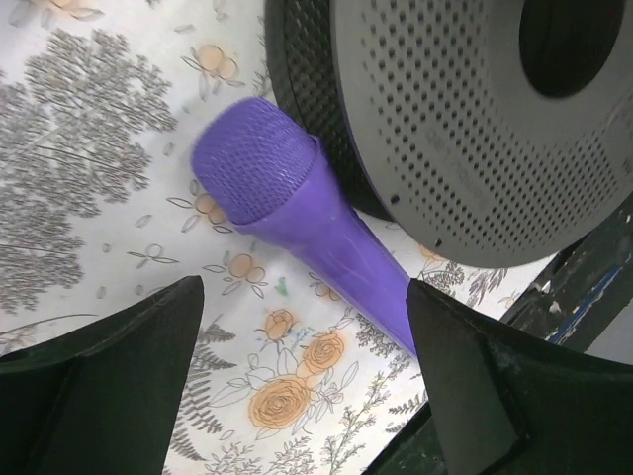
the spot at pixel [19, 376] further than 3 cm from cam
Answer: Yes
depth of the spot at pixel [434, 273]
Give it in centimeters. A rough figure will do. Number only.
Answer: 25
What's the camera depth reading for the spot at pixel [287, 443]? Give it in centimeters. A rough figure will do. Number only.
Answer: 25
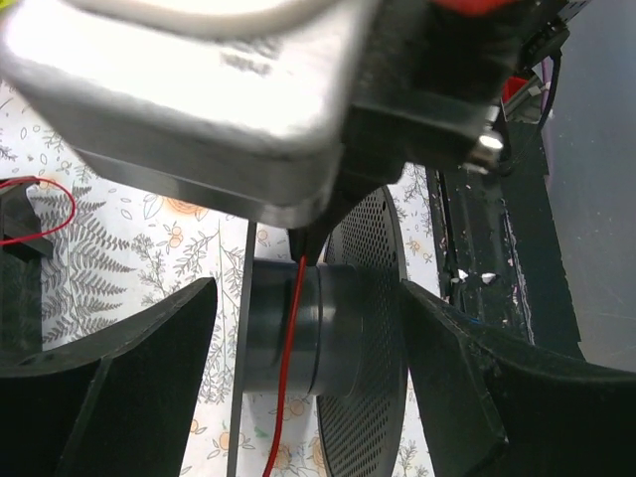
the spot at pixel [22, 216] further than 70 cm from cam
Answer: No
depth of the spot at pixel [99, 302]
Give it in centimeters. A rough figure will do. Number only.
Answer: 32
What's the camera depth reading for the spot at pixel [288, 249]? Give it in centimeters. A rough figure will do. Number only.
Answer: 36
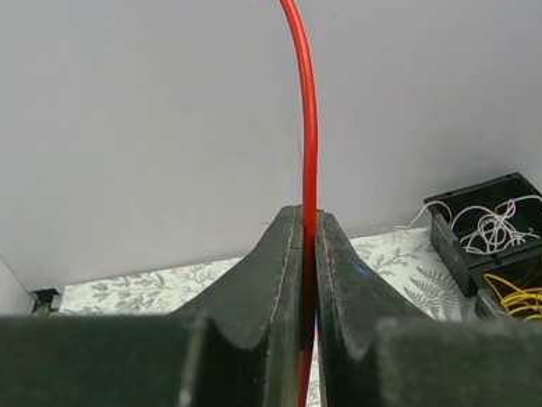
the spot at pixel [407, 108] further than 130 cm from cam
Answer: No
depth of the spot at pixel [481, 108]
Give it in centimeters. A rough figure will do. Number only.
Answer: 65
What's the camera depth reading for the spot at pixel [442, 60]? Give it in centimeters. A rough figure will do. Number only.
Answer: 60
